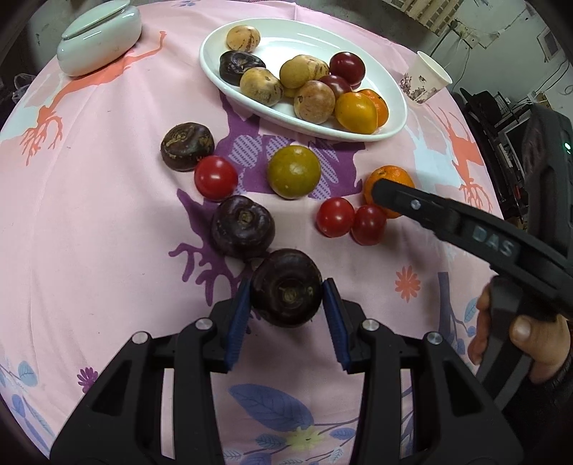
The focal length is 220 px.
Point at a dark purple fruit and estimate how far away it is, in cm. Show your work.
Position in the image: (287, 281)
Edge pixels: (286, 248), (286, 327)
Size in the image = 327 − 248 = 79 px
Actual size ≈ 4.3 cm
Depth = focal length × actual size / size in the image = 220 × 4.3 / 79 = 12.0 cm
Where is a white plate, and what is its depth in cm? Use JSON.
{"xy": [285, 39], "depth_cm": 23.2}
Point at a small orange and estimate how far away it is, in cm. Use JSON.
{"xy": [379, 102], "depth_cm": 18.5}
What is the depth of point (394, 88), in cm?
23.4
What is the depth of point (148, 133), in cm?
15.0
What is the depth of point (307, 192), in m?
0.155
